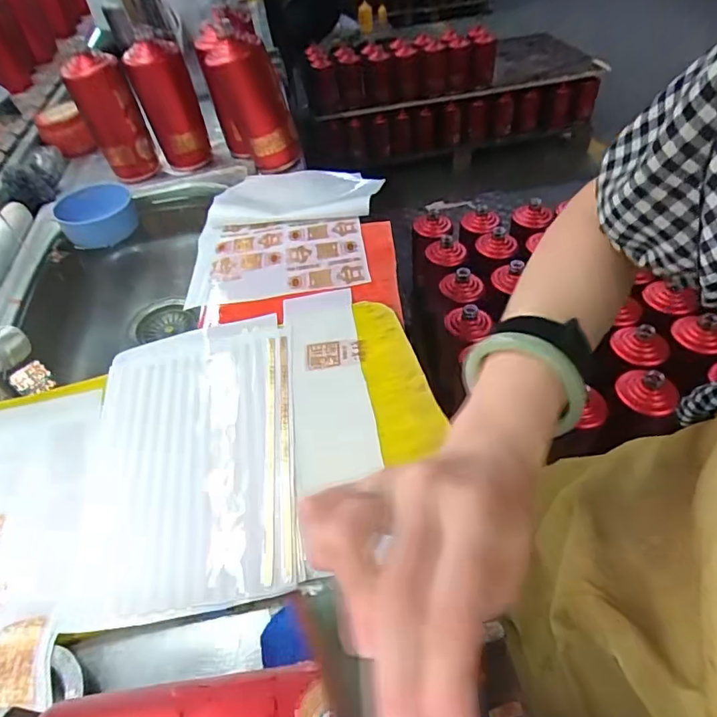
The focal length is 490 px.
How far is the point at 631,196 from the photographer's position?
26.7 centimetres

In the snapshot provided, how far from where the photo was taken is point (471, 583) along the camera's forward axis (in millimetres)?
169

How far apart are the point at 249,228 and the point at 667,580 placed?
22.88 inches

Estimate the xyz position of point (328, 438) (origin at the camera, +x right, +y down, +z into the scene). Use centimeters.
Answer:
(-2.5, 6.5, 40.1)

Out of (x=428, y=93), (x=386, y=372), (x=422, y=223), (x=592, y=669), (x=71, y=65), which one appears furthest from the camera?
(x=428, y=93)

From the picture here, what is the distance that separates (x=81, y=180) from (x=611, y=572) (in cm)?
97.0

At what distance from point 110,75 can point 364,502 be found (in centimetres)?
77.5

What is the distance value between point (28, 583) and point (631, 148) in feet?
1.623

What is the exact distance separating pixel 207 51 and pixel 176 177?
19.5 cm

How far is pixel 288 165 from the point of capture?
2.531 ft

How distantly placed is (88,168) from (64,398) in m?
0.599

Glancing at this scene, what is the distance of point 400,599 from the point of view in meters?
0.167

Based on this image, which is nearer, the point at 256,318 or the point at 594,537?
the point at 594,537

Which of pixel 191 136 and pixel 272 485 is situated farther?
pixel 191 136

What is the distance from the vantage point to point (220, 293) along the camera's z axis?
0.569m

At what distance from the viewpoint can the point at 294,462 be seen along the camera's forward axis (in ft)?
1.286

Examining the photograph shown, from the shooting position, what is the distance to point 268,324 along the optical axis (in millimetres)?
508

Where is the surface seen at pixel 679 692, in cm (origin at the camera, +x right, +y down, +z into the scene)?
(14.2, 14.8, 21.7)

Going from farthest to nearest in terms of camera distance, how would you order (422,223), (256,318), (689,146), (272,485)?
(422,223) > (256,318) > (272,485) > (689,146)

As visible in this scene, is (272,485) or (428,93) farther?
(428,93)

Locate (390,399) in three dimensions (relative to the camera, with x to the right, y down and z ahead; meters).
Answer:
(0.028, 0.035, 0.422)

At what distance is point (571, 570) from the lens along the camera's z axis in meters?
0.306

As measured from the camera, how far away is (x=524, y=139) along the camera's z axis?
8.385ft
